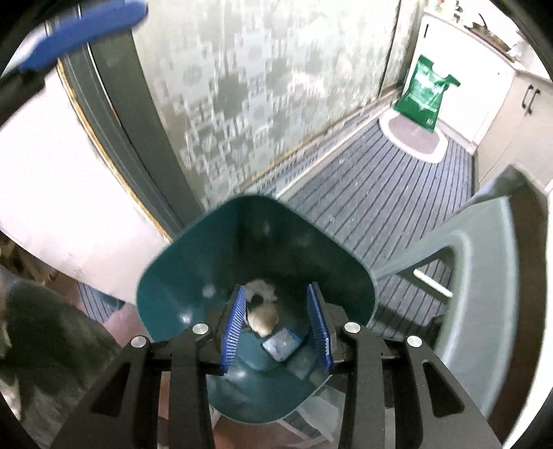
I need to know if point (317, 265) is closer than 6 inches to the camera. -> No.
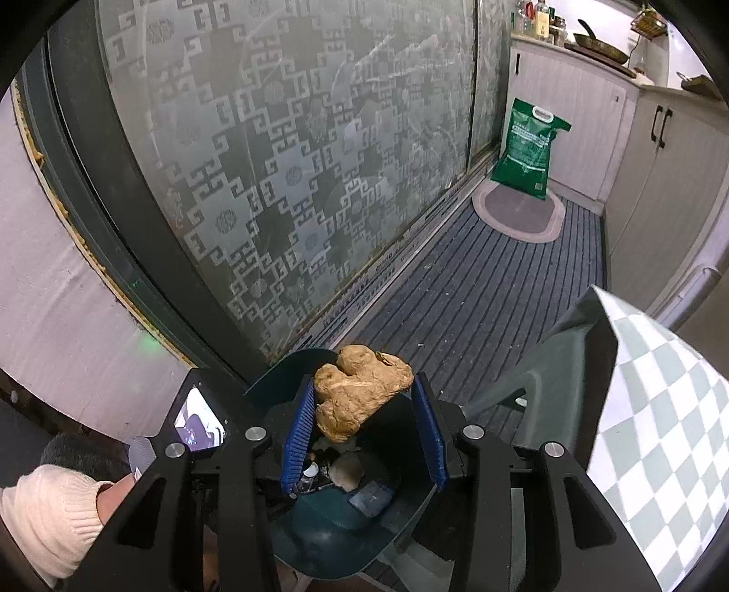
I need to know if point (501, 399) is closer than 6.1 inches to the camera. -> No.
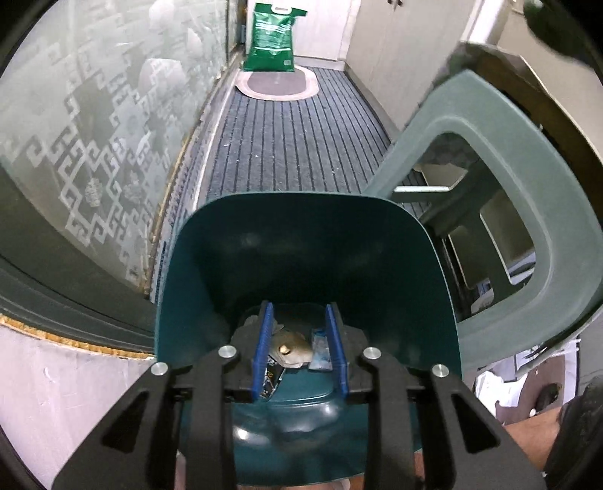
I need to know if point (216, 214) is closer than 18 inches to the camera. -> Yes.
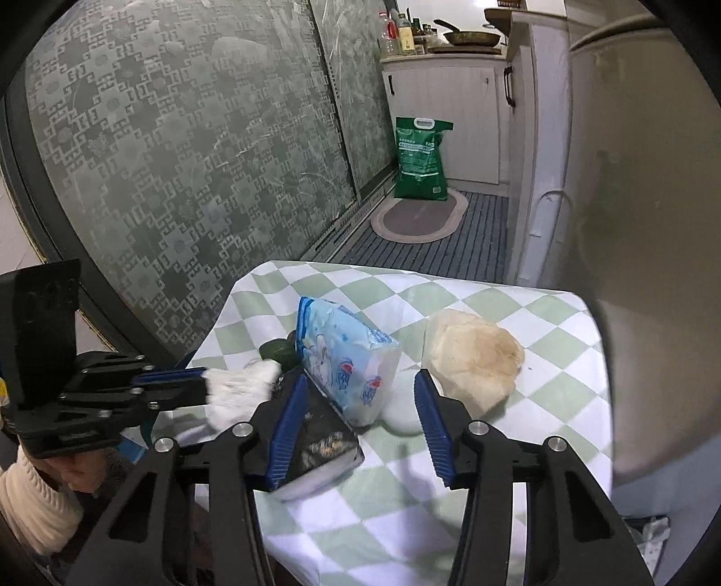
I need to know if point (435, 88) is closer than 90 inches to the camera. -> Yes.
